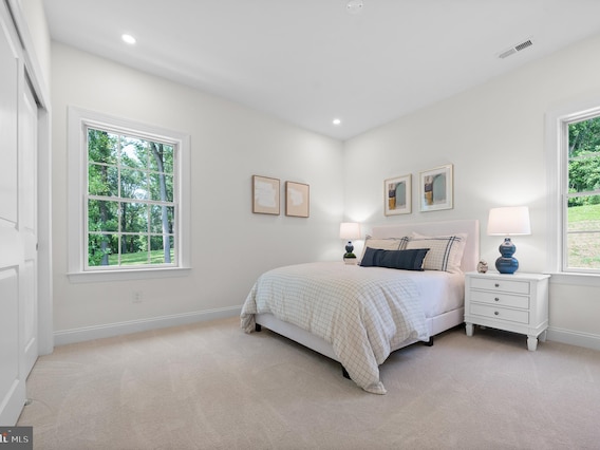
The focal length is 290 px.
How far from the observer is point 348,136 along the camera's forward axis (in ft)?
16.5

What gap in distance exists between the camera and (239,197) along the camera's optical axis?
3837mm

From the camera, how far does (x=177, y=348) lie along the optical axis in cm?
261

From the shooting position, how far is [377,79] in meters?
3.32

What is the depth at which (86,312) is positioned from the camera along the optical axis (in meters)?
2.77

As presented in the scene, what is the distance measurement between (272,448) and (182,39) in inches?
125

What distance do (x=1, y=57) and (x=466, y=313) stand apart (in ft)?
12.5

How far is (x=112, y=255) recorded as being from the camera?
304 centimetres

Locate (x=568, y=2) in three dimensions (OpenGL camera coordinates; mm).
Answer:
(2059, 1705, -2254)

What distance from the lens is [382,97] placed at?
3.73 metres

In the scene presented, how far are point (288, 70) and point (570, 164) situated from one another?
2.98 m

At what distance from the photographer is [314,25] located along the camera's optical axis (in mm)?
2491

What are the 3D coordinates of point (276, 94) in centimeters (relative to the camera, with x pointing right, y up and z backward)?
(-30, 163, -365)

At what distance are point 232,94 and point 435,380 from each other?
3620mm

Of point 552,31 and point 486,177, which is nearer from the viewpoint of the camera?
point 552,31

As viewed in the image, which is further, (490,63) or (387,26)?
(490,63)

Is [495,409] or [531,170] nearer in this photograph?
[495,409]

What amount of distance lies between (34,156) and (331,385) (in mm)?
2780

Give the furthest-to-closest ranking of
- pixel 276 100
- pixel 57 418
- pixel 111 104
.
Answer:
pixel 276 100 → pixel 111 104 → pixel 57 418

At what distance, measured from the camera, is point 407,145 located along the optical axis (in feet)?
13.7

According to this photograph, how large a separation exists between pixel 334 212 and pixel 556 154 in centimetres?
290

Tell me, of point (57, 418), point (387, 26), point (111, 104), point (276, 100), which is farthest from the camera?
point (276, 100)

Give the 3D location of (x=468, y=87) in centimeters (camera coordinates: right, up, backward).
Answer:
(199, 163, -347)
